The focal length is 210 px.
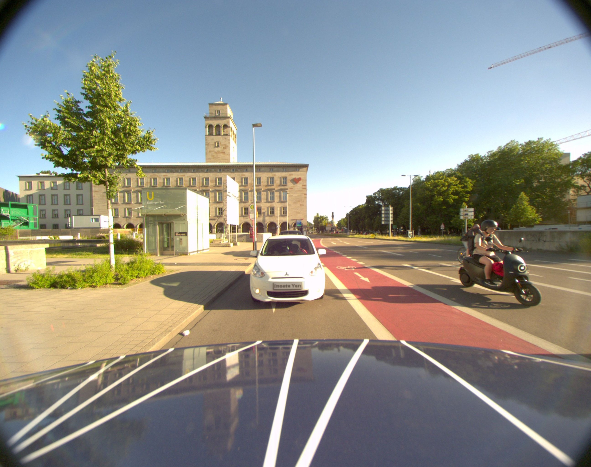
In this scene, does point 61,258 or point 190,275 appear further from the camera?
point 61,258

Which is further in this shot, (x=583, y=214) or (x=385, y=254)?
(x=583, y=214)

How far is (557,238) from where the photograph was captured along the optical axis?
422 inches

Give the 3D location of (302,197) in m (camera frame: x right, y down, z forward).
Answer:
(1.57, -10.49, 57.52)

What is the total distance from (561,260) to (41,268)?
69.8ft

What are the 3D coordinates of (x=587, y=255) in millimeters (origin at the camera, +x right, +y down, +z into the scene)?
(13123, 900, 9379)

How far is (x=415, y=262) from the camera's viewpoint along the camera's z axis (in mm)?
9855

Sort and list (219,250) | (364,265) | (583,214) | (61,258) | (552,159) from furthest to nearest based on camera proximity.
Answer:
(552,159), (583,214), (219,250), (61,258), (364,265)

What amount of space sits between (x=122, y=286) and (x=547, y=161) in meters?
100

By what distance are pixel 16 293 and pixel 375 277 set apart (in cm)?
1021

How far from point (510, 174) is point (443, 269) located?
2765 inches

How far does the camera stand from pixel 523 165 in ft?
211

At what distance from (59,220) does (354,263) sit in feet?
287

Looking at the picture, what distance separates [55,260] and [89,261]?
2153mm

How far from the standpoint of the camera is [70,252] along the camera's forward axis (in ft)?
47.5

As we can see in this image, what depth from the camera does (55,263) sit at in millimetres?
10288

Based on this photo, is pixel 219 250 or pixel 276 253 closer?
pixel 276 253

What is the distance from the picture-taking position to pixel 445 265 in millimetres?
8923

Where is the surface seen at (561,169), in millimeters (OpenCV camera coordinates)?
(69034, -17365, 54070)

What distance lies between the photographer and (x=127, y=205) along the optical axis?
187 ft

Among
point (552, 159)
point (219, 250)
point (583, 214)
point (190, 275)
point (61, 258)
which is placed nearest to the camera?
point (190, 275)

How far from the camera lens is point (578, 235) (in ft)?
33.5

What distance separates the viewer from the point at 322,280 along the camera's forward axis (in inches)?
172
